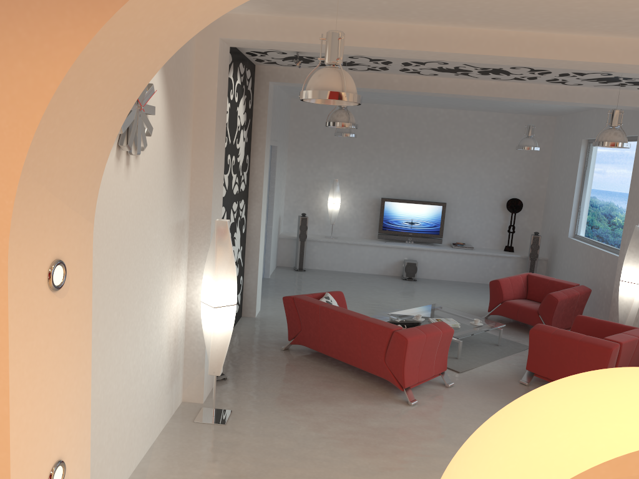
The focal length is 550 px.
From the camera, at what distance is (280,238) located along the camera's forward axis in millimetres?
11526

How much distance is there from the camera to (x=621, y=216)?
8.58m

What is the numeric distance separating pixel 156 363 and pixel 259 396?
4.52 feet

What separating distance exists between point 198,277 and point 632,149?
700 cm

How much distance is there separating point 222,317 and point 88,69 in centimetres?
341

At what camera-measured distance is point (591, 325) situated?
6590 mm

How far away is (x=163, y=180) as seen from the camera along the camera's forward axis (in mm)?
4186

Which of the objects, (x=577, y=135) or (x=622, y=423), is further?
(x=577, y=135)

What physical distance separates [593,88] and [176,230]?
575cm

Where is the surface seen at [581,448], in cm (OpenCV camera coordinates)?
(75, 60, 159)

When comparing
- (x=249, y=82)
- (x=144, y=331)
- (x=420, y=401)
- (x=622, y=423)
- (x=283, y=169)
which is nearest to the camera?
(x=622, y=423)

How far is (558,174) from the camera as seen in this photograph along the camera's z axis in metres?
11.0

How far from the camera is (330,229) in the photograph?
39.5 ft

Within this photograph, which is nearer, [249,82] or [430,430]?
[430,430]

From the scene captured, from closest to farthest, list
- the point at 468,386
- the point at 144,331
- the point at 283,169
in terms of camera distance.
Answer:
the point at 144,331 < the point at 468,386 < the point at 283,169

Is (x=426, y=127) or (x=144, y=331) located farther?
(x=426, y=127)

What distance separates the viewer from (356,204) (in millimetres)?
11927

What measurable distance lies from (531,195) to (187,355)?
29.2 feet

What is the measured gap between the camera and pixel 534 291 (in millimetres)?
8684

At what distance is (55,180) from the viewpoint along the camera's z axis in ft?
5.44

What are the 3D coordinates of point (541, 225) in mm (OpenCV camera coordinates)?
(4711, -298, 11751)

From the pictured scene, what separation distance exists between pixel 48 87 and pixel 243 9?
11.1ft

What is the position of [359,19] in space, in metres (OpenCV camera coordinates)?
(0.32, -1.80, 4.51)
